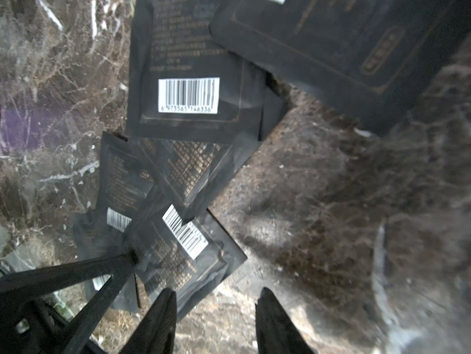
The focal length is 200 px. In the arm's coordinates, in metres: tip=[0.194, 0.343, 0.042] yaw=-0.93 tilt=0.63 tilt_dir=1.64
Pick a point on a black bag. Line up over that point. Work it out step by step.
Black bag: at (362, 53)
Where the gripper would land: (239, 266)
Gap right in the image ~ 0.051 m
Gap up in the image ~ 0.095 m
Image right, in the arm's axes = (cos(yaw), sin(yaw)) = (cos(-0.93), sin(-0.93)) = (0.598, -0.802)
Image up, in the arm's axes = (-sin(yaw), cos(yaw)) = (0.802, 0.598)
Move = gap right * image right + gap up * image up = 0.051 * (0.598, -0.802) + 0.095 * (0.802, 0.598) = (0.107, 0.016) m
Goal = tip + move = (0.194, 0.343) + (0.107, 0.016) = (0.301, 0.359) m
Distance to move = sqrt(0.107**2 + 0.016**2) = 0.108 m
Lined up to begin with (within 0.02 m)? 0.108 >= 0.02, so no
